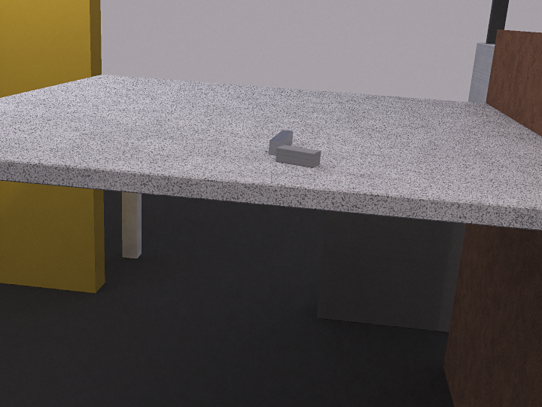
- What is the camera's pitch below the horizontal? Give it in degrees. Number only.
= 17
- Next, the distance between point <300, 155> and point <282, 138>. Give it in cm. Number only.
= 9.4
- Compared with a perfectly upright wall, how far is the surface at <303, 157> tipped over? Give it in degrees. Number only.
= 0
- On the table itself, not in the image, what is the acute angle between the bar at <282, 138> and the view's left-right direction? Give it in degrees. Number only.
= 78
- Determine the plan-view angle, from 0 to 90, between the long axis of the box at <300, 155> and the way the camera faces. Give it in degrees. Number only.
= 64
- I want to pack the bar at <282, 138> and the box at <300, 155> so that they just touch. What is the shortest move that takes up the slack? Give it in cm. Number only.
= 1.8
